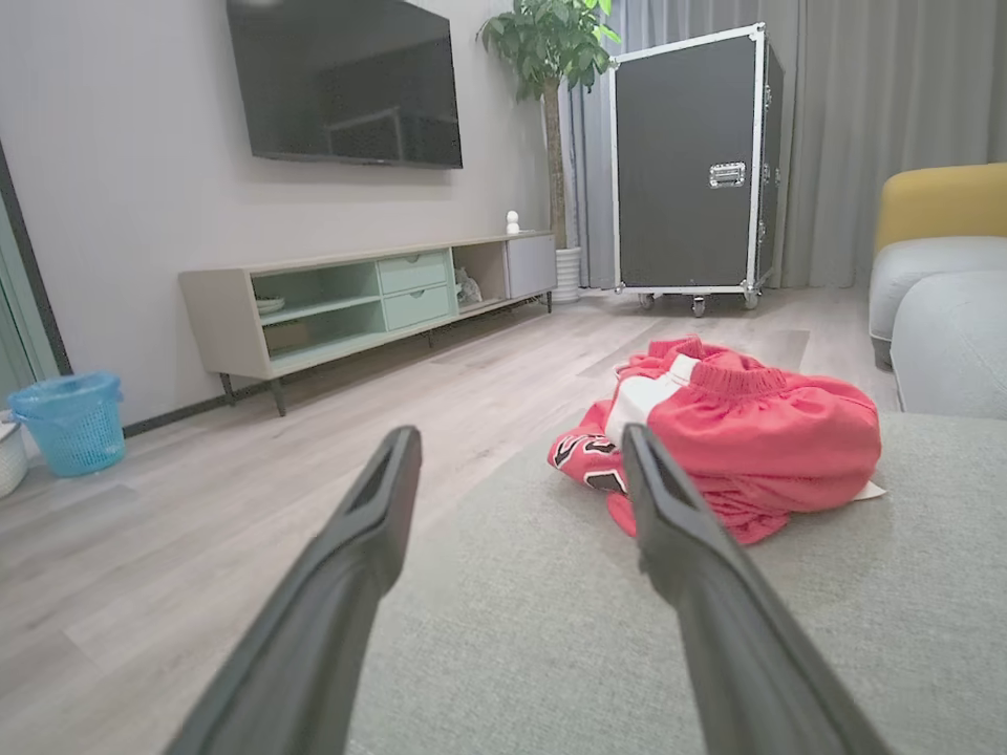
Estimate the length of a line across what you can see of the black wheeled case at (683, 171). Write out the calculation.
Actual size ≈ 73.2 cm
Endpoints: (613, 173), (762, 170)
Size in the image = √((762 - 613)² + (173 - 170)²) = 149 px
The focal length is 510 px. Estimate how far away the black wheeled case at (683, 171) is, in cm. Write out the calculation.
Distance from the camera = focal length · actual size / size in the image = 510 · 73.2 / 149 = 250.6 cm
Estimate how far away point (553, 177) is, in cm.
344.4
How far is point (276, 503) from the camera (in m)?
1.189
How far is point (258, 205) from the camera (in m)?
1.973
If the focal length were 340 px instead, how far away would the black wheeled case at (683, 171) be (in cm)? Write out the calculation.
Distance from the camera = focal length · actual size / size in the image = 340 · 73.2 / 149 = 167.0 cm
